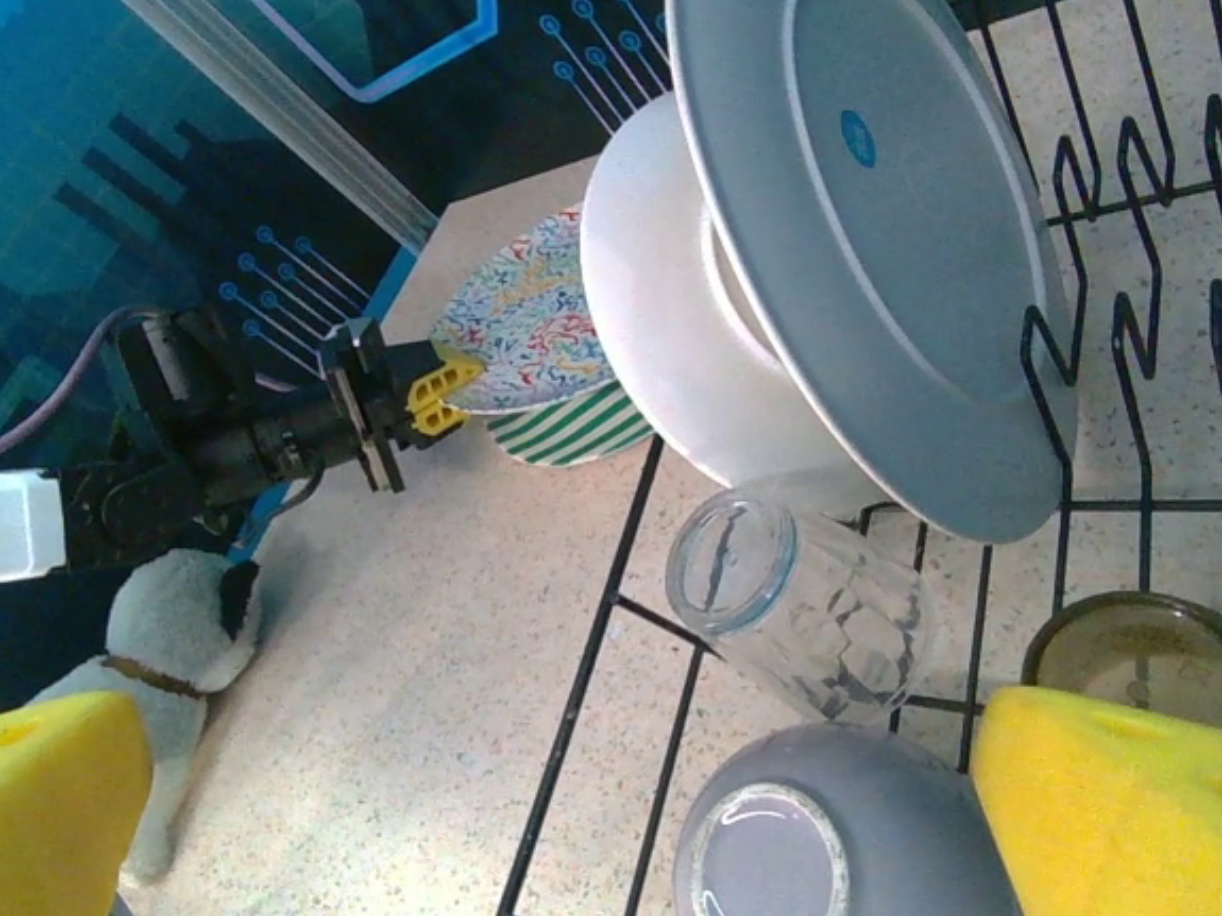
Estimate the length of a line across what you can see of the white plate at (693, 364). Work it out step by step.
True size ≈ 14.7 cm
Opposite edges: (601, 153), (771, 476)
Size in pixels = √((771 − 601)² + (476 − 153)²) = 365 px
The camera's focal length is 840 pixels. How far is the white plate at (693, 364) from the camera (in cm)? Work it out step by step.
Distance = focal length × true size / size in pixels = 840 × 14.7 / 365 = 33.8 cm
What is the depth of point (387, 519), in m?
0.656
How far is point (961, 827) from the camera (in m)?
0.238
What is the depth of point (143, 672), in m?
0.612
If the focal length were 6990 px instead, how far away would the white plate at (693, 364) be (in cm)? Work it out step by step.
Distance = focal length × true size / size in pixels = 6990 × 14.7 / 365 = 281.5 cm
